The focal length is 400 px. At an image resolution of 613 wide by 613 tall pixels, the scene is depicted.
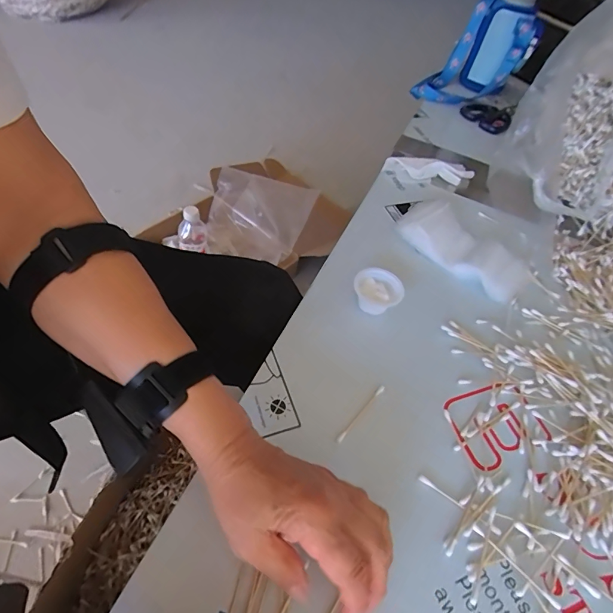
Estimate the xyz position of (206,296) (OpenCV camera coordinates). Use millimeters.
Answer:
(-113, -12, 454)

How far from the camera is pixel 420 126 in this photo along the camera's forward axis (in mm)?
736

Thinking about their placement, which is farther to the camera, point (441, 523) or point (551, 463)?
point (551, 463)

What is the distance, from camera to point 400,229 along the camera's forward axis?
52.1cm

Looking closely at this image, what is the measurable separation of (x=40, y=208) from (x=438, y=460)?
0.36 metres

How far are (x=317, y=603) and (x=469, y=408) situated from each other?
214 mm

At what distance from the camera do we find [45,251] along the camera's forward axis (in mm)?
251

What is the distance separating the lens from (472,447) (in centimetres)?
36.6

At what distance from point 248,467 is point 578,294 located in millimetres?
455

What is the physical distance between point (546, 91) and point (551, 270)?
0.837 ft

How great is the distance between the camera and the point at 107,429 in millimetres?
284

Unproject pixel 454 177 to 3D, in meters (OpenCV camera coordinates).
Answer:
(0.227, -0.197, 0.614)

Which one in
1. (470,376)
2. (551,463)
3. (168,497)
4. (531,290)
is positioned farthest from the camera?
(168,497)

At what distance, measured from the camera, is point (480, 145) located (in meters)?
0.70

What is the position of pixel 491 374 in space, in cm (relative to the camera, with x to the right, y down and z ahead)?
(19.0, 7.0, 41.3)

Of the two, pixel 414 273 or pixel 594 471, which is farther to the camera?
pixel 414 273

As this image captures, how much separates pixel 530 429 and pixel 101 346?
1.243 ft

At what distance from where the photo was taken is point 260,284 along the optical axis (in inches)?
18.09

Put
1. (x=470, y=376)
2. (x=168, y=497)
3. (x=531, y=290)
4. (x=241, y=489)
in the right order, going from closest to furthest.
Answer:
(x=241, y=489), (x=470, y=376), (x=531, y=290), (x=168, y=497)

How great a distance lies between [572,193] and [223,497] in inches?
23.32

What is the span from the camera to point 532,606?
296mm

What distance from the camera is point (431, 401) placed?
388 mm
